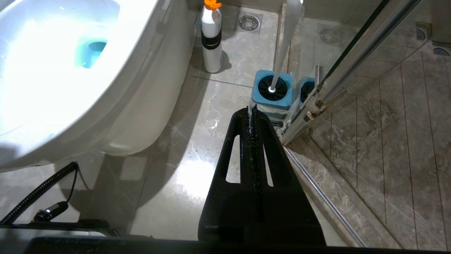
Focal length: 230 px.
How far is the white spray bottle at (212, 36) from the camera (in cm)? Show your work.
Actual span ≈ 5.7 cm
Edge pixels: (201, 36), (221, 36)
Span in pixels = 221 - 201 = 20 px
Distance from the camera = focal length * actual span / span in pixels = 230 * 5.7 / 20 = 65.5 cm
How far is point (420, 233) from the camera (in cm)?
62.8
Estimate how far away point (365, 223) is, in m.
0.620
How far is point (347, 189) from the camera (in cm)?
65.1
